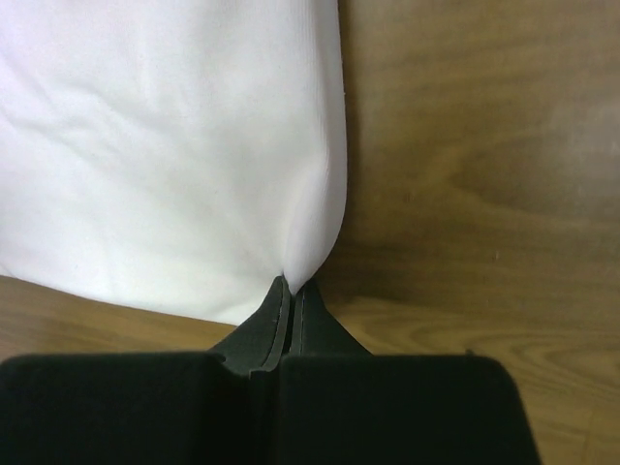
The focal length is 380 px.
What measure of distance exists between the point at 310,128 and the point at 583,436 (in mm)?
156

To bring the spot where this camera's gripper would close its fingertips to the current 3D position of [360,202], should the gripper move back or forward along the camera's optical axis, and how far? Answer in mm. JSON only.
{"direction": "back", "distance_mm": 24}

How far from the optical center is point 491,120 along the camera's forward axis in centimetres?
9.7

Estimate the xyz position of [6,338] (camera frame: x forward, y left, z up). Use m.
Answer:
(0.339, 0.276, -0.094)

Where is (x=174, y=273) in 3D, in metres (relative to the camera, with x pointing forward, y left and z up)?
(0.169, 0.061, -0.017)

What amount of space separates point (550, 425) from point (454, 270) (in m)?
0.083

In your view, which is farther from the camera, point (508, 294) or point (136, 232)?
point (136, 232)

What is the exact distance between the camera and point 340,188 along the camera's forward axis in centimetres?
12.0

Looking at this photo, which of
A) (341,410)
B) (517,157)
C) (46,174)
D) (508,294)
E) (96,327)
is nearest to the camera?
(341,410)

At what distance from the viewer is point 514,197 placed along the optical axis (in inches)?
4.16

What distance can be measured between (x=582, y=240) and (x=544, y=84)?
4.6 centimetres

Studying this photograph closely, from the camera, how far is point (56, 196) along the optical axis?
0.171 metres

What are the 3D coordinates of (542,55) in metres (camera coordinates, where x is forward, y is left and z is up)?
(0.086, -0.052, 0.041)

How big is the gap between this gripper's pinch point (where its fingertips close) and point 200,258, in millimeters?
43

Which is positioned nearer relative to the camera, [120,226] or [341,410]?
[341,410]

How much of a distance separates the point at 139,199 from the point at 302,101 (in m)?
0.085

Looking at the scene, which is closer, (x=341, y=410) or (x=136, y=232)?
(x=341, y=410)

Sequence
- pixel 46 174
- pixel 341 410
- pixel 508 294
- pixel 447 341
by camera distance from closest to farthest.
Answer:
pixel 341 410
pixel 508 294
pixel 447 341
pixel 46 174

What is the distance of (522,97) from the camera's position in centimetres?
9.2

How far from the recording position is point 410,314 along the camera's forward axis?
0.144m

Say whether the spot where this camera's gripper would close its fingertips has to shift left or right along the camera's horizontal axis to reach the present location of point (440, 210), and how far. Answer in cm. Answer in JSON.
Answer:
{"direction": "right", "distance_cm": 4.5}

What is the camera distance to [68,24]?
12.1cm

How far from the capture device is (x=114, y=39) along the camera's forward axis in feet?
0.386

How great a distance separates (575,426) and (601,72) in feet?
0.432

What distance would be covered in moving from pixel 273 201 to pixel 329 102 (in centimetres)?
4.0

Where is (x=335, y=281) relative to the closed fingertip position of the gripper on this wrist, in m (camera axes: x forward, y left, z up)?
(0.000, -0.015, 0.001)

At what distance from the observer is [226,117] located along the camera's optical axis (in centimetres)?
11.9
